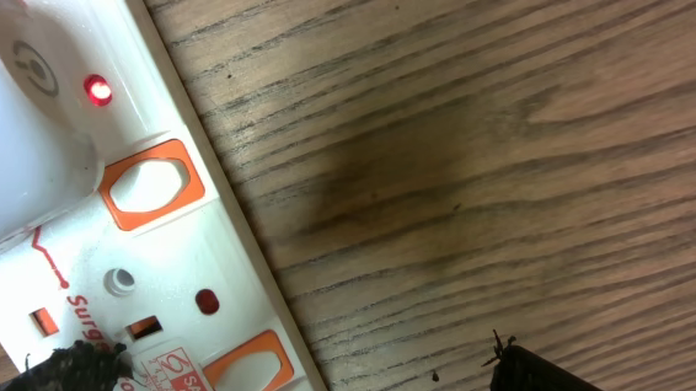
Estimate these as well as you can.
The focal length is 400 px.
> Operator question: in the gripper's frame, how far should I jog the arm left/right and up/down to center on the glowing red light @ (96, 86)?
left by 0.046 meters, then up by 0.062 meters
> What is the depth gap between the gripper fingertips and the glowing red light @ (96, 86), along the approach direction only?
0.019 meters
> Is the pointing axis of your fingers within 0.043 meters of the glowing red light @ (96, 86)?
no
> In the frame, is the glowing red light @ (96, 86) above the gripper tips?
yes
